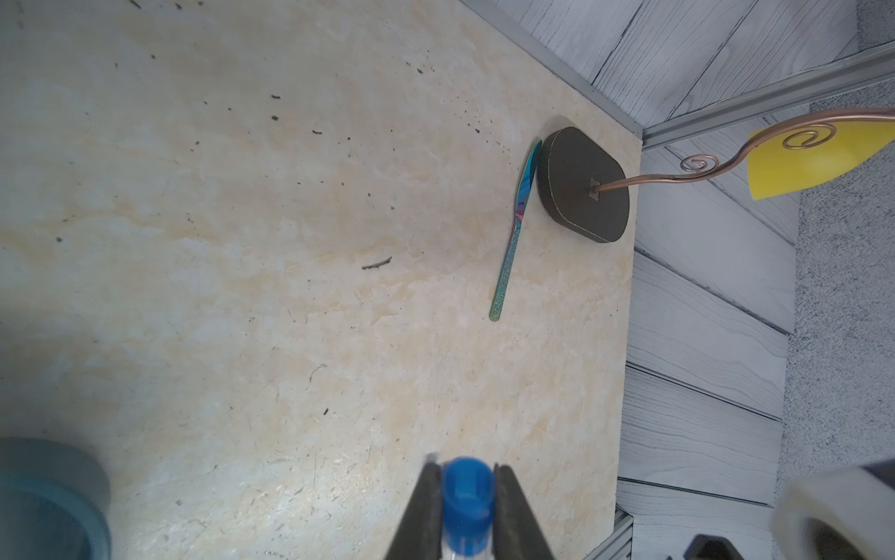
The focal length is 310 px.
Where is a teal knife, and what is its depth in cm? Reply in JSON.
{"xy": [513, 232], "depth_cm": 38.2}
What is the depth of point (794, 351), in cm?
48.1
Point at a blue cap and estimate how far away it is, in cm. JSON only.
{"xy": [467, 494], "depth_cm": 8.2}
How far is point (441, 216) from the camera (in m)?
0.319
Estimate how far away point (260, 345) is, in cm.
22.8
